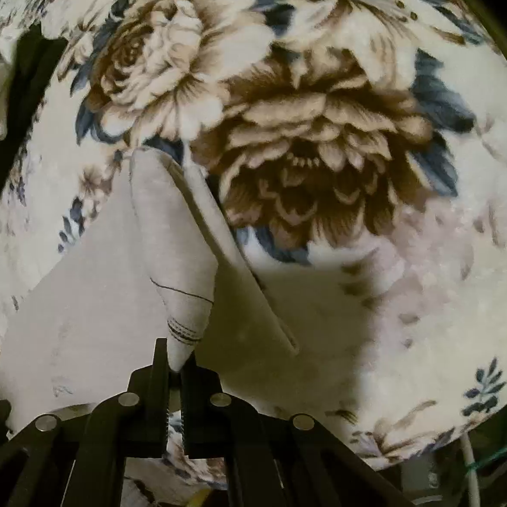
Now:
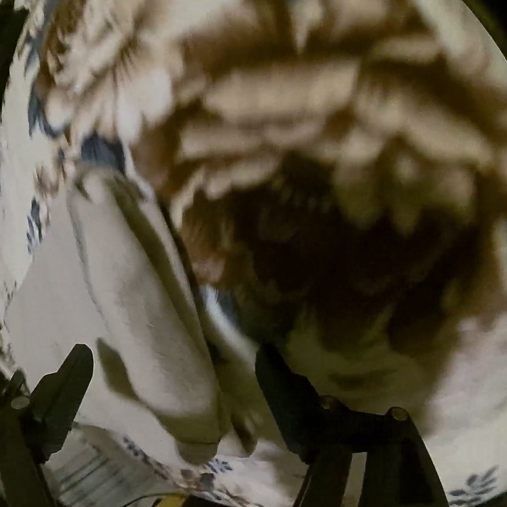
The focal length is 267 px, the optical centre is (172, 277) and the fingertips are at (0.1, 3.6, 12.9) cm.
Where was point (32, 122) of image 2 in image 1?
[81, 132]
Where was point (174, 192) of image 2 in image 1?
[224, 169]
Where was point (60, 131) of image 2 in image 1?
[118, 136]
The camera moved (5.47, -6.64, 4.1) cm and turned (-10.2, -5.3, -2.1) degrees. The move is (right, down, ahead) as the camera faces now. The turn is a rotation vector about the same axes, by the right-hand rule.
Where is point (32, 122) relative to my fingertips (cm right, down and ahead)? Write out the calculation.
Match in image 1: (81, 132)
Lens distortion: too large to triangulate
Depth by eye ≈ 19.0 cm
Right of the camera ≈ -13.0 cm
Down from the camera ≈ -14.3 cm
Offset = (right, down, depth) − fingertips = (-13.0, -14.3, 19.0) − (0.1, 3.6, 12.9) = (-13.1, -17.9, 6.1) cm
Is that point where the fingertips would close? no
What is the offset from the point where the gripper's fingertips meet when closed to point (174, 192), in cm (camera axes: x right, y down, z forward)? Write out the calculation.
Match in image 1: (224, 169)
Lens distortion: too large to triangulate
Depth by eye ≈ 11.2 cm
Right of the camera = (x − centre x) × depth ÷ focal length = (174 − 172) × 11.2 ÷ 267 = 0.1 cm
Down from the camera = (y − centre y) × depth ÷ focal length = (192 − 277) × 11.2 ÷ 267 = -3.6 cm
Offset = (right, down, depth) − fingertips = (0.1, -3.6, 11.2) − (0.1, 3.6, 12.9) = (0.0, -7.2, -1.7) cm
Is that point where the fingertips would close? no
